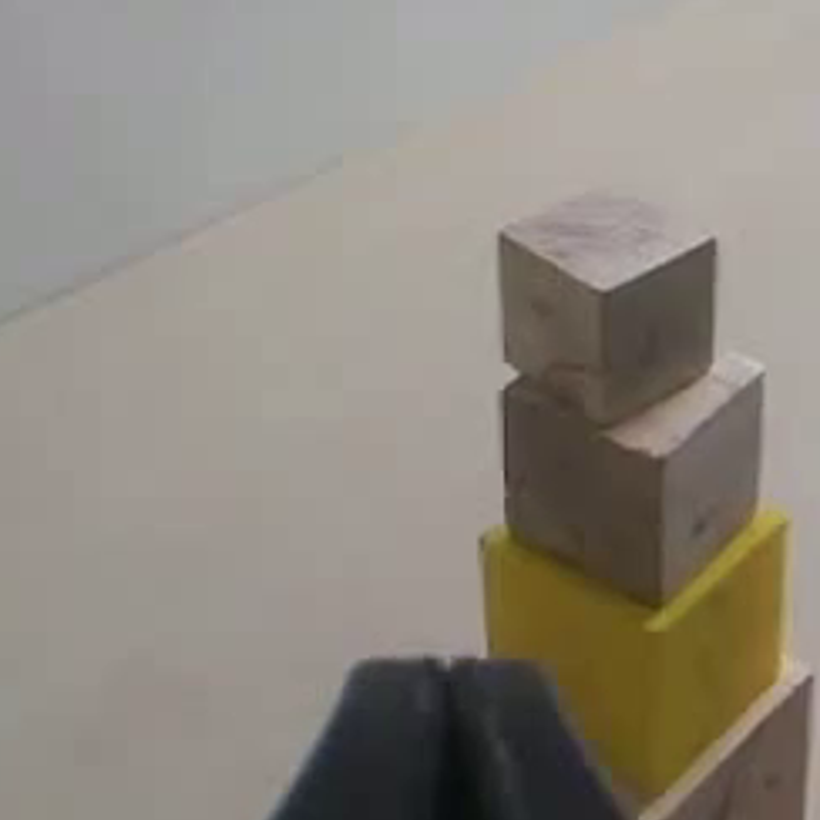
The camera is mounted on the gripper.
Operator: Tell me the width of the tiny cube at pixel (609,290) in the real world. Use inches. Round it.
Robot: 2 in.
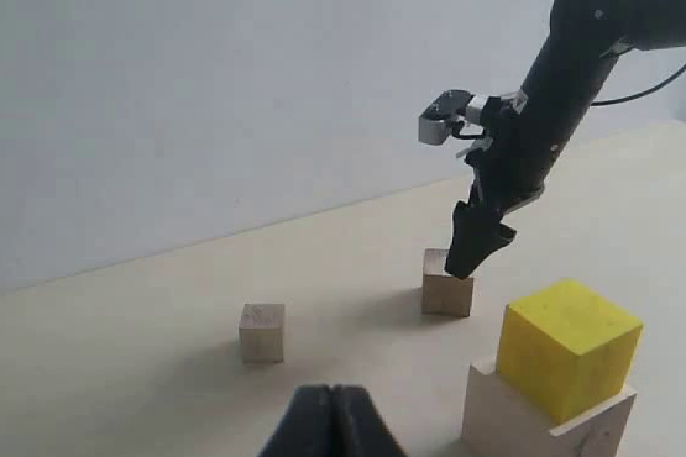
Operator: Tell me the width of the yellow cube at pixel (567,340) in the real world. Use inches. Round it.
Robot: 4 in.
